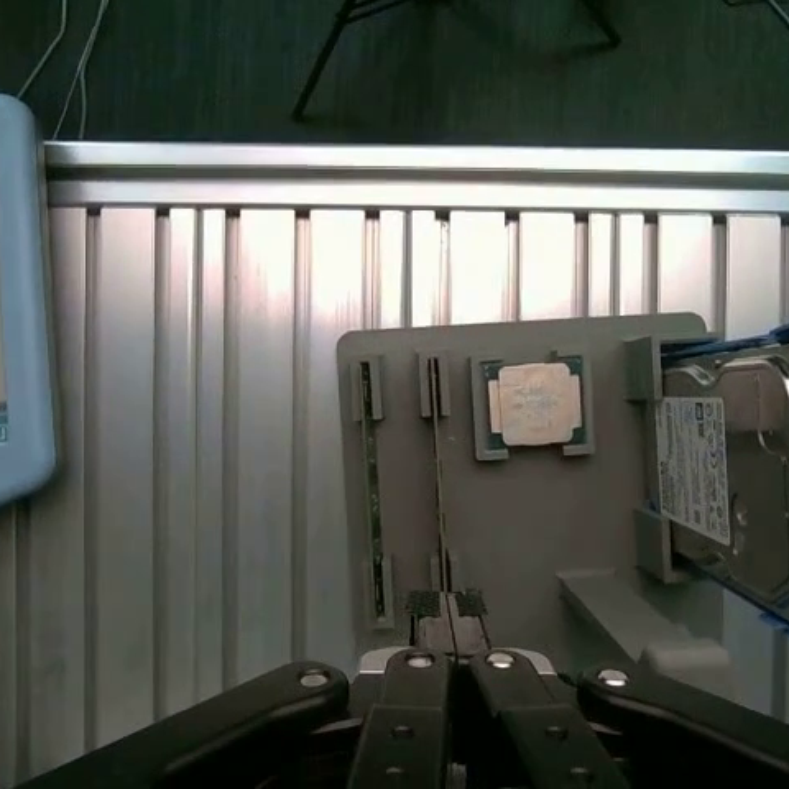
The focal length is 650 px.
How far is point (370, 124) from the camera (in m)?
1.198
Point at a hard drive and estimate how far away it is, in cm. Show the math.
Pixel: (761, 497)
Edges: (756, 346), (771, 612)
Apparent size = √((771 - 756)² + (612 - 346)²) = 266 px
Real size ≈ 10.1 cm
Distance from the camera = focal length · real size / apparent size = 650 · 10.1 / 266 = 24.7 cm
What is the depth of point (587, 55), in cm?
120.4
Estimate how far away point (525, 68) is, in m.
1.202
